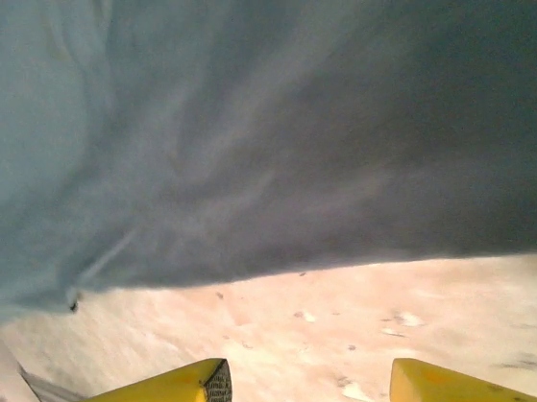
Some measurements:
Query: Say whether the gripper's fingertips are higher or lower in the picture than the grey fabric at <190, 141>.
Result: Lower
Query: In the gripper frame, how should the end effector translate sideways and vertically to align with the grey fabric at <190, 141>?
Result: Left by 4.9 centimeters / up by 3.9 centimeters
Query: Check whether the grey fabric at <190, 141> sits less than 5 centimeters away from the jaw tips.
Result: No
